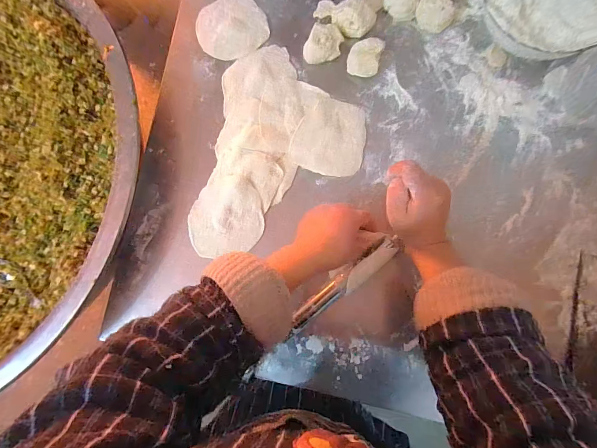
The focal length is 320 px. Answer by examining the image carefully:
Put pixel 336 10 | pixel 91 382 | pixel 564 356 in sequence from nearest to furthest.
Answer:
pixel 91 382
pixel 564 356
pixel 336 10

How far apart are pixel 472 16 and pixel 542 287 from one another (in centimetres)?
39.9

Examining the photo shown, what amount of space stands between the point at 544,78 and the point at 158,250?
0.61 meters

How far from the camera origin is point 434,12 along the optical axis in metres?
0.46

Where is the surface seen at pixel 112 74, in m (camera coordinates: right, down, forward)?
(-0.257, -0.206, 0.440)

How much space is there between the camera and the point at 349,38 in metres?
0.48

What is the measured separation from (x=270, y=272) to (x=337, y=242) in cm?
9.7

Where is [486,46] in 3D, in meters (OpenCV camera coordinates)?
(0.274, -0.258, 0.463)

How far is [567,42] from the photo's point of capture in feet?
1.31

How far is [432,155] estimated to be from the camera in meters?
0.45

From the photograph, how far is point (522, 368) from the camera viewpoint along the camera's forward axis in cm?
25.2

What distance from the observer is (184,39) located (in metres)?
0.51

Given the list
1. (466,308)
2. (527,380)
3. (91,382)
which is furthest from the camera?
(466,308)

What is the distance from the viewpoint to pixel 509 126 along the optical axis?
0.45 metres

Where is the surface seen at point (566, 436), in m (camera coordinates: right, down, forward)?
(0.179, 0.142, 0.213)

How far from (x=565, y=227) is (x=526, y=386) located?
0.920 ft

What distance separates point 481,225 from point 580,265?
0.428 ft

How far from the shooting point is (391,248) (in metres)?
0.43

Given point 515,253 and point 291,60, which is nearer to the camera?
point 515,253

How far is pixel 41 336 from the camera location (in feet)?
1.36

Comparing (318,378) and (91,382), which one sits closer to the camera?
(91,382)

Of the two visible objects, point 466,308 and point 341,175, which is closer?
point 466,308

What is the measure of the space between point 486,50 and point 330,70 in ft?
0.74
